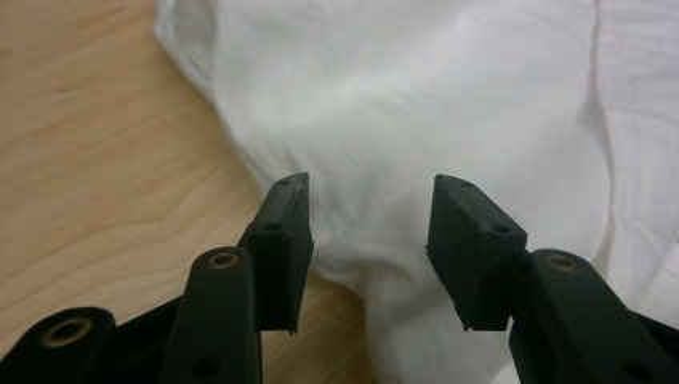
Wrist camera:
Input: Would you say the cloth seen at (415, 112) is behind the surface at (162, 276), depth-wise, from the camera's view? (Y/N)
Output: Y
Input: please estimate depth for the surface at (53, 84)
Output: Approximately 19.8 cm.
Input: Determine whether the surface at (391, 160) or the surface at (63, 316) is closer to the camera.
Output: The surface at (63, 316) is the nearer one.
Input: Which is the closer of the two, the surface at (538, 208) or the surface at (34, 132)?
Output: The surface at (538, 208).
Input: Compute the norm of the vector from the cloth seen at (415, 112) to the surface at (162, 276).
Output: About 14.2 cm.
Input: Estimate the camera's range to the surface at (101, 204).
Output: Maybe 16.3 cm.
